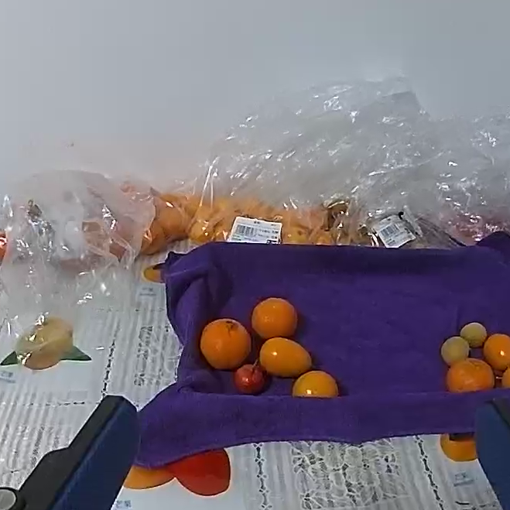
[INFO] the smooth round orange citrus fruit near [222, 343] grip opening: 4.2 cm
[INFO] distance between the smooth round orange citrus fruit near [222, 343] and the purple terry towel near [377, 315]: 16.7 cm
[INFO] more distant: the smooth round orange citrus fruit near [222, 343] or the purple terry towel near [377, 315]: The purple terry towel
